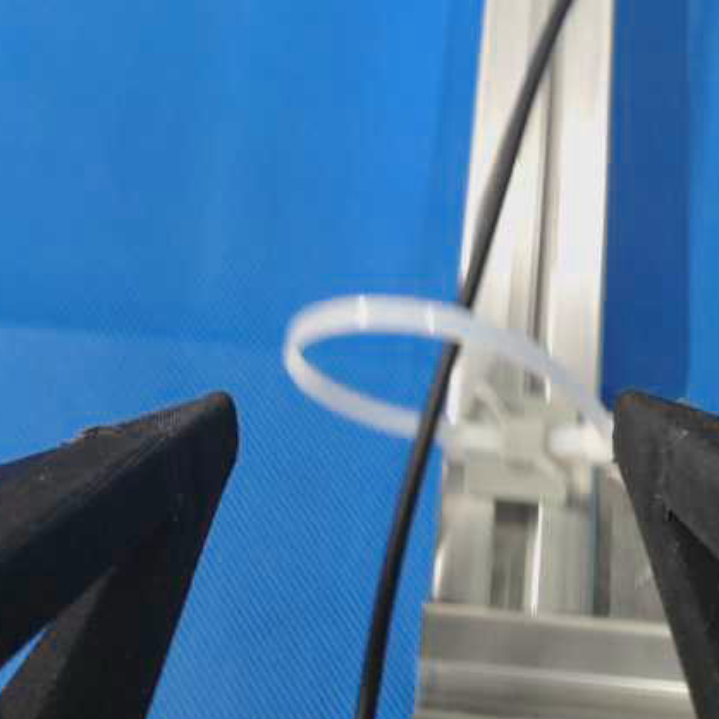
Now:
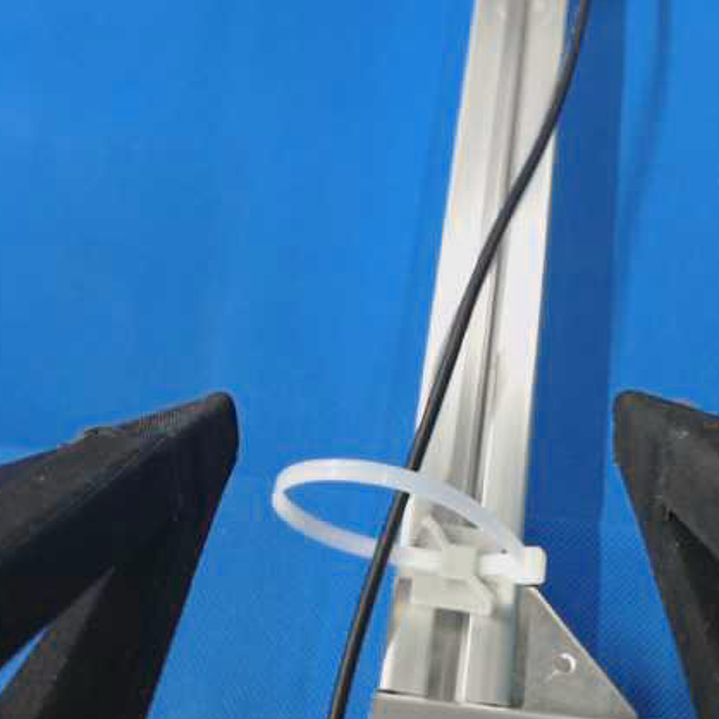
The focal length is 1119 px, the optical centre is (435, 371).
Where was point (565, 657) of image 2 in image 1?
hidden
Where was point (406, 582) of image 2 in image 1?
[458, 467]
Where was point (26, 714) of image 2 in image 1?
on the gripper
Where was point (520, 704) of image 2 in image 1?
[606, 611]
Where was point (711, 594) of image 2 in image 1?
on the gripper
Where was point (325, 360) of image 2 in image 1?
[344, 207]
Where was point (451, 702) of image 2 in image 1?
[519, 613]
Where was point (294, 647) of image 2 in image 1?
[322, 551]
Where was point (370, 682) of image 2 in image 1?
[419, 593]
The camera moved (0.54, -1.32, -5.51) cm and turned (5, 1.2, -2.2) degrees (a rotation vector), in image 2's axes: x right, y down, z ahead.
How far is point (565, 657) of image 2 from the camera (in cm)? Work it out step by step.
In image 1: hidden, so can't triangulate
Estimated depth ≈ 25.9 cm
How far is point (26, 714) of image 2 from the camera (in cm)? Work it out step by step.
In image 1: it moves with the camera, so can't triangulate
Estimated depth ≈ 10.4 cm
